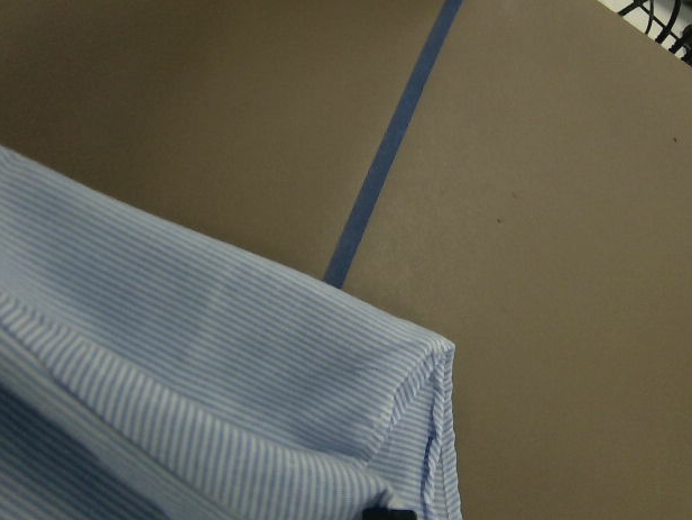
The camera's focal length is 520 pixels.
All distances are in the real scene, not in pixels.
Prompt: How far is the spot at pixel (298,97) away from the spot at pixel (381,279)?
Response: 0.103 m

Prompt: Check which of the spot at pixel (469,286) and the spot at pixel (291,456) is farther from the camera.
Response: the spot at pixel (469,286)

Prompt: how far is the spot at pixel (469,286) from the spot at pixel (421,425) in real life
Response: 0.077 m

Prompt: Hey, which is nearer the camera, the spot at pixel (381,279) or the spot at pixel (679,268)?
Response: the spot at pixel (381,279)

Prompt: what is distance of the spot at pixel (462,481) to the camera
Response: 0.236 m

